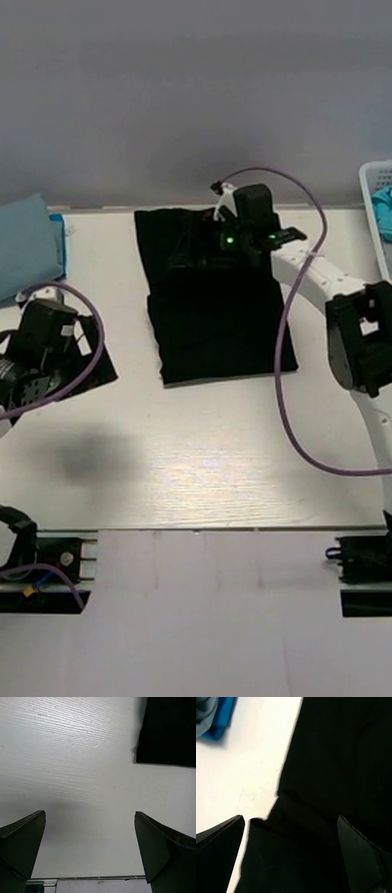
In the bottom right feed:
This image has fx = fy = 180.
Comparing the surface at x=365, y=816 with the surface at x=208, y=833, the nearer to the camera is the surface at x=208, y=833.
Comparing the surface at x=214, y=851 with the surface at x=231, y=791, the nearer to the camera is the surface at x=214, y=851.
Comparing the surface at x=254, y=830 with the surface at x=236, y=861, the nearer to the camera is the surface at x=254, y=830.
